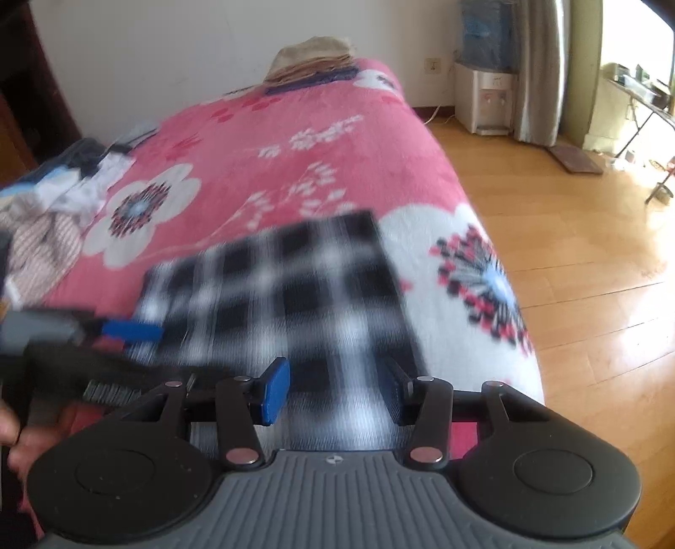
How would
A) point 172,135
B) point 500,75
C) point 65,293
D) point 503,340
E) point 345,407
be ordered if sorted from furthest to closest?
1. point 500,75
2. point 172,135
3. point 65,293
4. point 503,340
5. point 345,407

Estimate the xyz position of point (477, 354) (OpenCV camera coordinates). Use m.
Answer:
(0.107, 0.049, 0.218)

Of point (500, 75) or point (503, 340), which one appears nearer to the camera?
point (503, 340)

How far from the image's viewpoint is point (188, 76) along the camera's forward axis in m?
1.34

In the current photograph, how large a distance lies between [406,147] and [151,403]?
0.43 metres

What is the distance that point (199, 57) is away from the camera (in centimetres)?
125.9

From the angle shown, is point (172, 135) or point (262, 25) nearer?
point (172, 135)

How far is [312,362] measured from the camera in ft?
0.68

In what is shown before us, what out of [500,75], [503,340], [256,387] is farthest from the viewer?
[500,75]

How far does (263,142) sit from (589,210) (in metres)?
1.30

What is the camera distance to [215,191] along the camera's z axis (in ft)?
1.38

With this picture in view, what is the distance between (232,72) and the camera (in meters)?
1.37

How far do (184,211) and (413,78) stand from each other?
1.61 m

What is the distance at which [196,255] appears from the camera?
0.31m

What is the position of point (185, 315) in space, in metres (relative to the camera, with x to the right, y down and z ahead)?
(-0.132, 0.022, 0.257)

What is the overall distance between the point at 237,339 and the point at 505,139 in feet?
5.67

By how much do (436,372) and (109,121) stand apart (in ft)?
7.55

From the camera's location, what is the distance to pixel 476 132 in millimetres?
1418

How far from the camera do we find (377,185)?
13.93 inches

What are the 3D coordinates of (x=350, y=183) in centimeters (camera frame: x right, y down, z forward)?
(1.8, -12.9, 36.5)

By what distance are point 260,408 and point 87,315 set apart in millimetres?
206

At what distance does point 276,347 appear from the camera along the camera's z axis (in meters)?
0.22

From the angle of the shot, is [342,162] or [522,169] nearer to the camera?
[342,162]
